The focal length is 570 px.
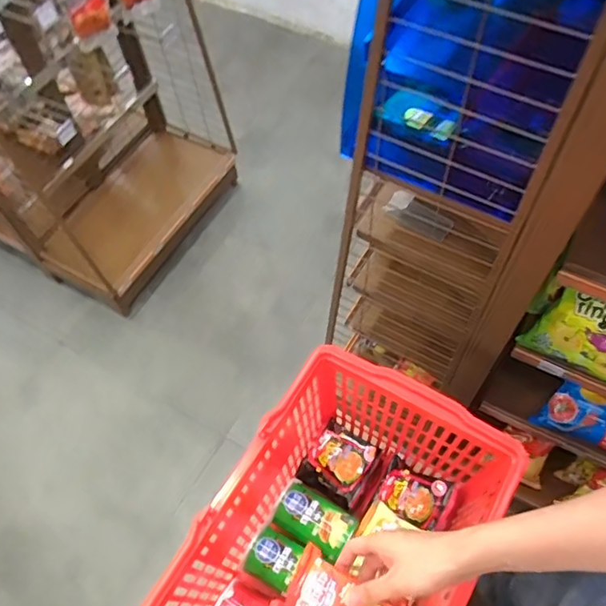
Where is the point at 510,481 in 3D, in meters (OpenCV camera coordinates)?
(0.245, 0.211, 0.655)

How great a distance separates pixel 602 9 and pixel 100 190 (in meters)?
1.88

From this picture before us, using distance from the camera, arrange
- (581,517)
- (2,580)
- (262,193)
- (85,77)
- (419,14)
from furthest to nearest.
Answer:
1. (262,193)
2. (85,77)
3. (2,580)
4. (419,14)
5. (581,517)

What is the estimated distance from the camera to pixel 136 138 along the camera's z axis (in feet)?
6.92

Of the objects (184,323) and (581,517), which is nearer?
(581,517)

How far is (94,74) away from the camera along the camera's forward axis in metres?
1.78

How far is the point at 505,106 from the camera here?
0.56m

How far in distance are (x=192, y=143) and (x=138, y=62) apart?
32.0 centimetres

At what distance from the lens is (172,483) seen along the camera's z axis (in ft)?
5.02

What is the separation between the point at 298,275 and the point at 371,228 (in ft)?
4.05

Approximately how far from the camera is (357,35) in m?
0.60

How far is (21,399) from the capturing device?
166.2 centimetres

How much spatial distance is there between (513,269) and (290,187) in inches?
53.93

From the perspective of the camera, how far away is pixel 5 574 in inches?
56.35

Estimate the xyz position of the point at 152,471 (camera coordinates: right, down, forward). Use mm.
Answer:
(-409, 463, 1548)

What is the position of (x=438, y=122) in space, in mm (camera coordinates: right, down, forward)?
(144, -189, 621)

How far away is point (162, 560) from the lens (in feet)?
4.78

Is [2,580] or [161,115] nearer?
[2,580]

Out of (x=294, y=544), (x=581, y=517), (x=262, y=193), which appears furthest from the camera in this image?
(x=262, y=193)

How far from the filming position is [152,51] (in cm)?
182.5

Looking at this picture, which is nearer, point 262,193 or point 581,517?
point 581,517

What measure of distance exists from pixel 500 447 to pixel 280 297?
1.32 meters

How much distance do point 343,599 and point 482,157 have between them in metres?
0.48
